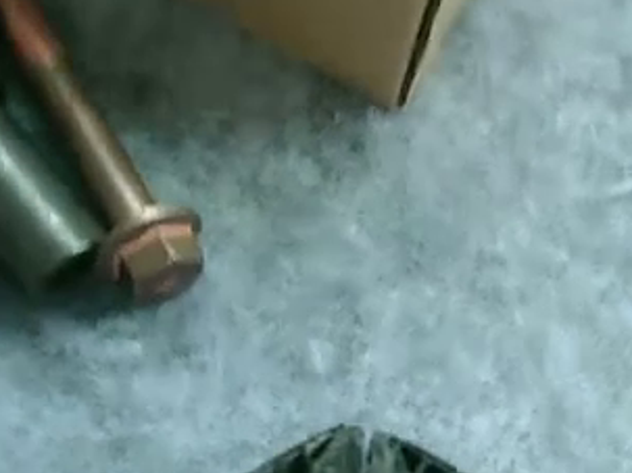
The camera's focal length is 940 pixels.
The picture puts the spot at pixel <169, 48> at a depth of 0.196 m.
The distance between the lens and the spot at pixel <401, 413> is 0.175 m.
The spot at pixel <318, 303> is at a depth of 0.181 m.
Measured from the camera, the spot at pixel <487, 426> is 0.175 m away.
Along the camera's viewing axis, the spot at pixel <345, 7> is 0.172 m out.
